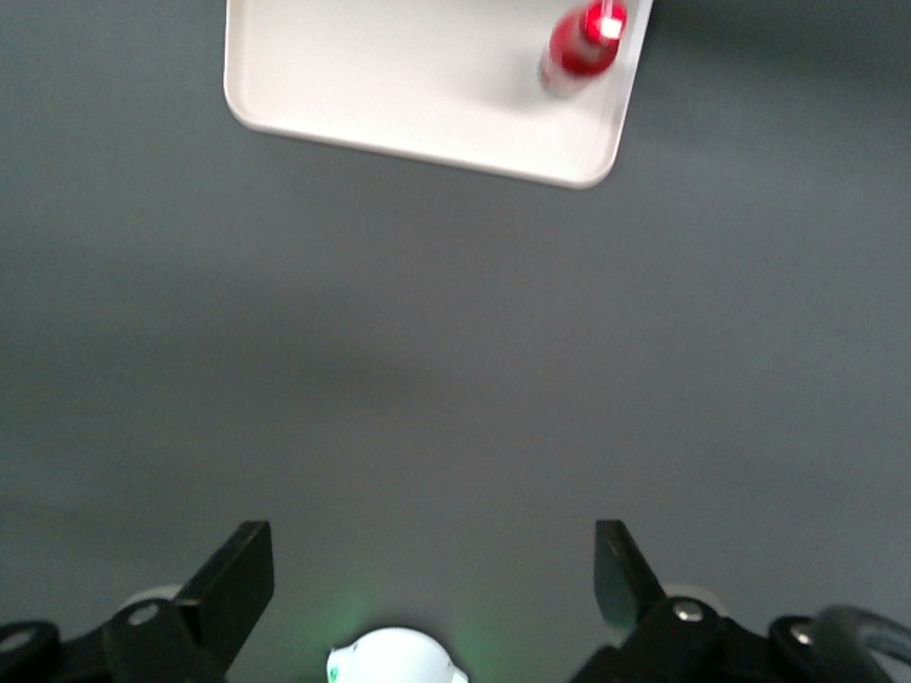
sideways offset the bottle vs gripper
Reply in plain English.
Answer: 9.2 cm to the right or so.
